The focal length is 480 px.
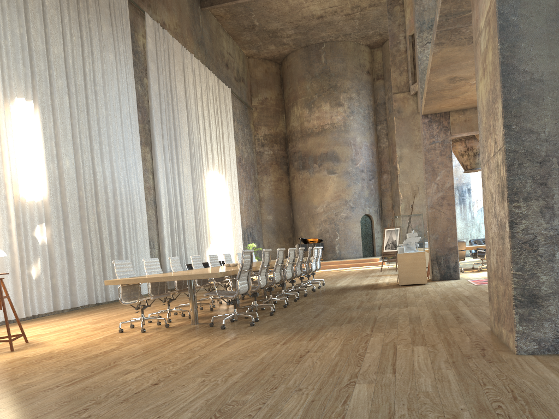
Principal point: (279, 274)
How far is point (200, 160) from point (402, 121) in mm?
7706

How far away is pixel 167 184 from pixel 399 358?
12976mm

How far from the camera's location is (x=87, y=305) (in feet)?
37.6

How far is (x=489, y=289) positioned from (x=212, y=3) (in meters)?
19.2

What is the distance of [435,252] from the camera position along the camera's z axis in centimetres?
1119

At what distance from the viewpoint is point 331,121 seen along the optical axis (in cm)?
2484

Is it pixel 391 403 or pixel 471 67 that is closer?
pixel 391 403

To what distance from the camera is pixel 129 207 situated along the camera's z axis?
516 inches

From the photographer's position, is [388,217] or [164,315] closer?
[164,315]

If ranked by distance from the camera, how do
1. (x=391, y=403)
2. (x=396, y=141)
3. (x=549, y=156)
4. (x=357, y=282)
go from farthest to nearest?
(x=396, y=141) > (x=357, y=282) > (x=549, y=156) > (x=391, y=403)

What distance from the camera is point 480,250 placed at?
1303cm

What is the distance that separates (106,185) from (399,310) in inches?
338

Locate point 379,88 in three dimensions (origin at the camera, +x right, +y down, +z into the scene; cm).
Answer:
(540, -1008, 2602)

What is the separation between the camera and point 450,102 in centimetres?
1024

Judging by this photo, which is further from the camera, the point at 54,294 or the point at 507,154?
the point at 54,294

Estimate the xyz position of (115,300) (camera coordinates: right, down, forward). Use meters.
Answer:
(-4.30, 0.68, 12.57)

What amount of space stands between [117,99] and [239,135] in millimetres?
11064

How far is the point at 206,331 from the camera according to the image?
6208 mm

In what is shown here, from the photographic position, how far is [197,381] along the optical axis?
12.3ft

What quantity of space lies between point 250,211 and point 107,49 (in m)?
12.6

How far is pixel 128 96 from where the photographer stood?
533 inches

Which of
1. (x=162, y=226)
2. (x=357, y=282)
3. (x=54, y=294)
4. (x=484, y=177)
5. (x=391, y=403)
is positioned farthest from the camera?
(x=162, y=226)

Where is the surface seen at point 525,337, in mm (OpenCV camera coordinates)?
(1916, 496, 3738)
